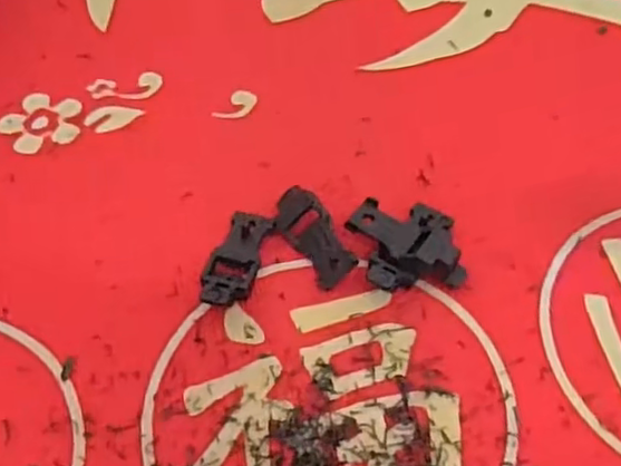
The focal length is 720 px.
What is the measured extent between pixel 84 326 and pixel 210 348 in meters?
0.055

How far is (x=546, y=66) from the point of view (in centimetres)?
40.5

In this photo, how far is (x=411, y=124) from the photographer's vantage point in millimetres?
378

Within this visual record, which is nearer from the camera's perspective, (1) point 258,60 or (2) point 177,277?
(2) point 177,277

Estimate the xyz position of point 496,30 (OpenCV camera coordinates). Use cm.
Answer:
(10.9, -11.9, 42.7)

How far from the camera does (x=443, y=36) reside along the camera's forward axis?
0.424 meters

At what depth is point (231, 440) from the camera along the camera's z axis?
27.4 cm

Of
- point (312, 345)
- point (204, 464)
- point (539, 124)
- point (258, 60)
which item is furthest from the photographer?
point (258, 60)

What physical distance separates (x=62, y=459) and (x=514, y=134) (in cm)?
26.0

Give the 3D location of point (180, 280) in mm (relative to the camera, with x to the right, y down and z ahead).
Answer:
(-58, 21, 319)

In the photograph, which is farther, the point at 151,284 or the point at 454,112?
the point at 454,112

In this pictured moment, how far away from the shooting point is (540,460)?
0.269m

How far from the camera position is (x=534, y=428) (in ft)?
0.907

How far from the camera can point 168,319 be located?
1.007ft

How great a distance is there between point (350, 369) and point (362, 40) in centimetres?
21.3

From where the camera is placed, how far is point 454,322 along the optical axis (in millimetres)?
304

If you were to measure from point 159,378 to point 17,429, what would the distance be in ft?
0.186

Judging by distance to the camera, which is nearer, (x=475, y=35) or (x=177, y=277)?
(x=177, y=277)

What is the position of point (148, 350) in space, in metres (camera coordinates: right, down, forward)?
(-0.067, 0.049, 0.298)

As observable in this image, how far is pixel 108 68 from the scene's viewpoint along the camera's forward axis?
409mm

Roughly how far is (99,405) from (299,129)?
0.173 meters

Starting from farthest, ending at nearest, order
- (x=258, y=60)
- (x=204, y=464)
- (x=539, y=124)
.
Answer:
1. (x=258, y=60)
2. (x=539, y=124)
3. (x=204, y=464)

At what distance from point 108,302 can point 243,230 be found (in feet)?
0.219
